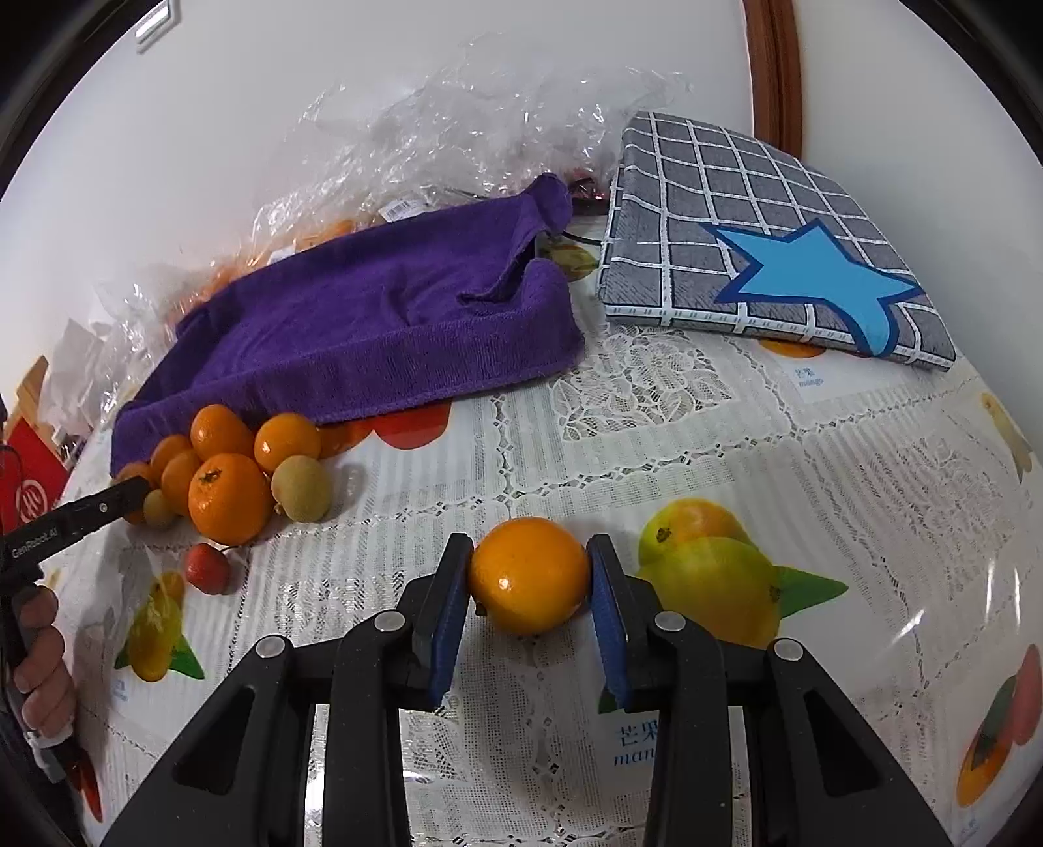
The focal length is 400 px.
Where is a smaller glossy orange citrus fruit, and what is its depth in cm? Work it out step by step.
Position in the image: (530, 574)
Endpoints: (483, 607), (578, 541)
Size in pixels = sqrt((578 - 483)^2 + (607 - 541)^2) = 116 px
Physical size: about 3.0 cm
Distance from the camera = focal length * physical size / size in pixels = 400 * 3.0 / 116 = 10.3 cm
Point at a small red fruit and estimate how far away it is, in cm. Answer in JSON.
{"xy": [208, 567], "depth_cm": 12.5}
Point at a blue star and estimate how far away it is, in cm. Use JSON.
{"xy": [770, 260], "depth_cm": 20.0}
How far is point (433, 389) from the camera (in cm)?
17.7
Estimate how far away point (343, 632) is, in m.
0.119
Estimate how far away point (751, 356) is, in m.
0.175
